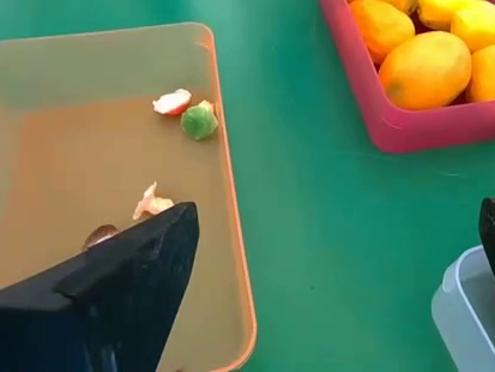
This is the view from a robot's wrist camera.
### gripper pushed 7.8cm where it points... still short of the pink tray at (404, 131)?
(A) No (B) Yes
(B) Yes

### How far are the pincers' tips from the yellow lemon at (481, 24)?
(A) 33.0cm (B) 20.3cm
(A) 33.0cm

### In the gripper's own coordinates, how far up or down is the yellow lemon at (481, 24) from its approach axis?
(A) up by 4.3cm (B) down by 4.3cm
(A) up by 4.3cm

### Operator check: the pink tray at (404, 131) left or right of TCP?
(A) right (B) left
(A) right

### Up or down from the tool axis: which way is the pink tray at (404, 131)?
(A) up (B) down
(B) down

